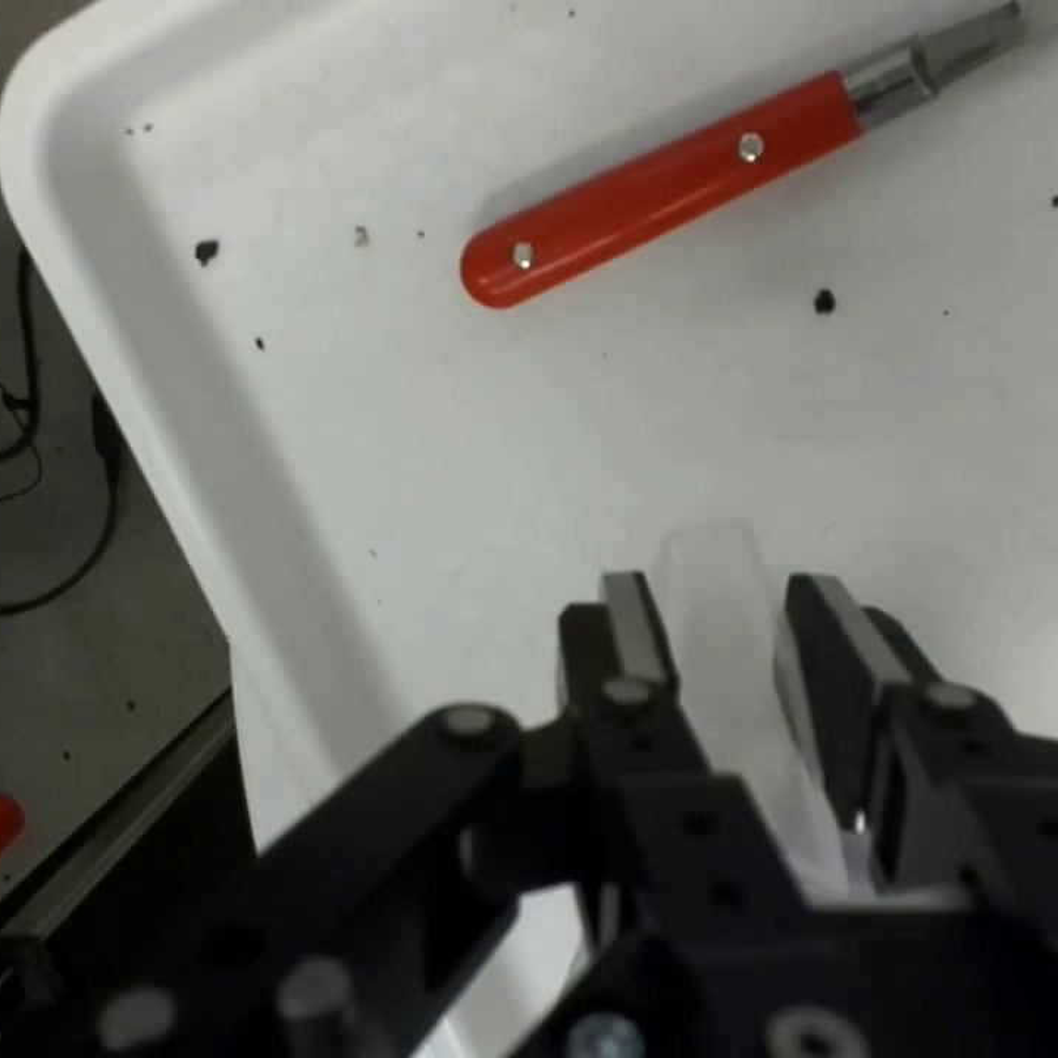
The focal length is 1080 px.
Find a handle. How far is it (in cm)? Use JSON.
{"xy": [639, 200], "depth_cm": 22.3}
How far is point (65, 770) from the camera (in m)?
1.461
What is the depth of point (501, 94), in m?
0.233
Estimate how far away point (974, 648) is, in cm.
24.5
